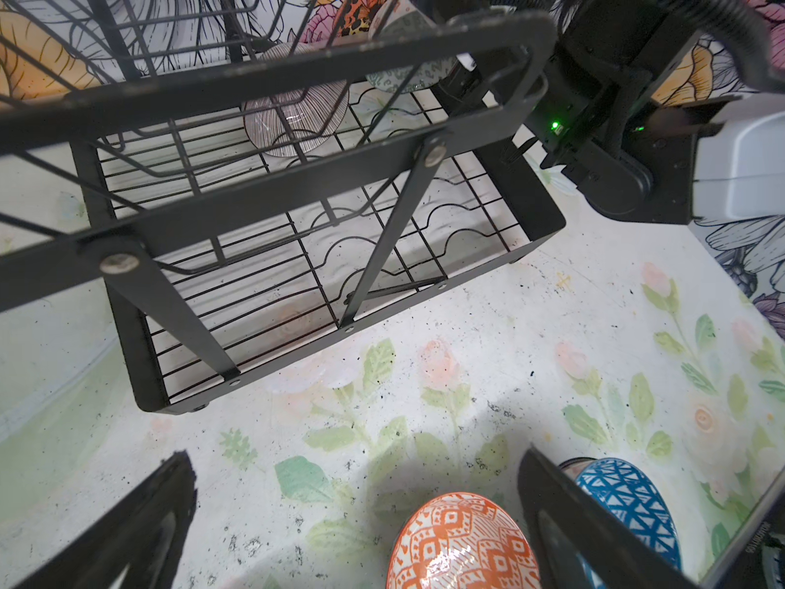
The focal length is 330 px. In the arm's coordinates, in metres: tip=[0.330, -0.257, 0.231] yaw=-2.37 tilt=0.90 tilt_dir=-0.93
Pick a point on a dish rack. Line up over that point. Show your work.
Dish rack: pixel (195, 207)
Going straight down, the gripper lands at: (313, 453)
Error right in the image ≈ -0.047 m
Error up in the image ≈ 0.059 m
Image right, in the arm's axes = (cos(yaw), sin(yaw)) = (cos(-2.37), sin(-2.37)) = (-0.717, -0.697)
Image up, in the arm's axes = (-sin(yaw), cos(yaw)) = (0.697, -0.717)
Move = error right * image right + error up * image up = -0.047 * (-0.717, -0.697) + 0.059 * (0.697, -0.717) = (0.075, -0.010) m
Goal = tip + move = (0.330, -0.257) + (0.075, -0.010) = (0.405, -0.267) m
Length of the move = sqrt(0.075^2 + (-0.010)^2) = 0.076 m
Lined up before moving (within 0.02 m)? 0.076 >= 0.02, so no
